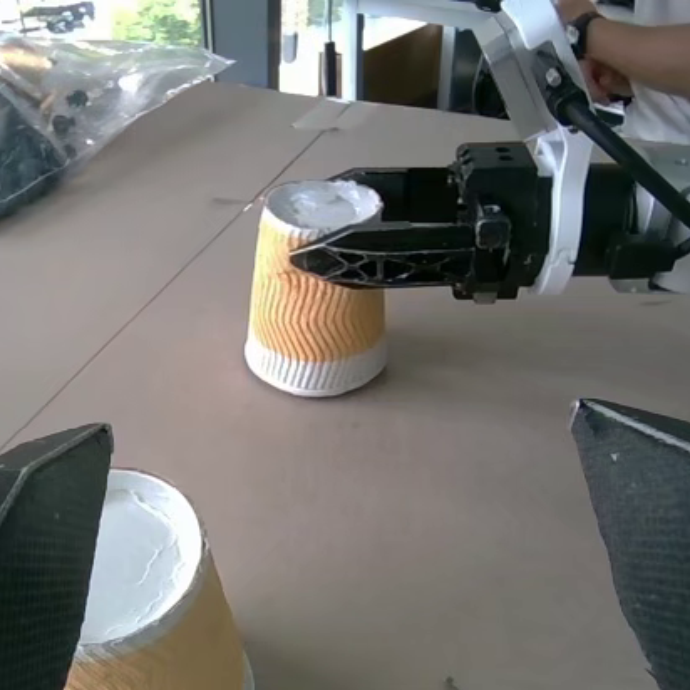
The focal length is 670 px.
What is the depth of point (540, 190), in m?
0.246
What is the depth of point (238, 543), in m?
0.258
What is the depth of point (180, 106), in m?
0.625
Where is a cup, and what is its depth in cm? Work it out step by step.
Location: (317, 334)
Opposite edges: (315, 181), (315, 396)
Size in pixels = 396 − 181 = 215 px
Physical size ≈ 9.8 cm
Distance from the camera = focal length × physical size ÷ size in pixels = 670 × 9.8 ÷ 215 = 30.5 cm
